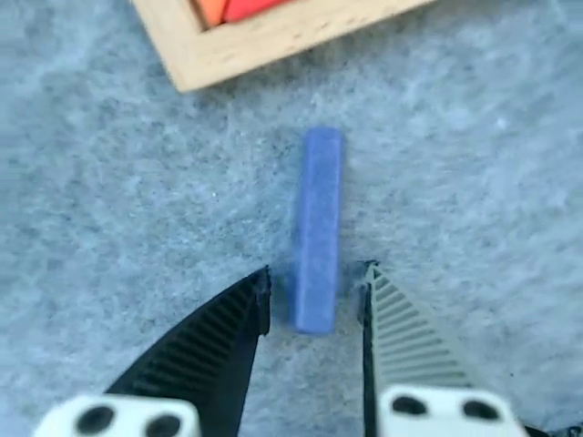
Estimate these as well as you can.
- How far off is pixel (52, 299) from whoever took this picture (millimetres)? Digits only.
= 125
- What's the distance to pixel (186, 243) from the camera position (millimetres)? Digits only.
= 115
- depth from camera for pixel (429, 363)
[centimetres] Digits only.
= 8.6
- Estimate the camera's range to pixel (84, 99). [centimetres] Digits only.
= 9.6
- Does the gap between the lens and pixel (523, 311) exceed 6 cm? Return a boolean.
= true
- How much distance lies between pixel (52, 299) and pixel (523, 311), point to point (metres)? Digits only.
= 0.145
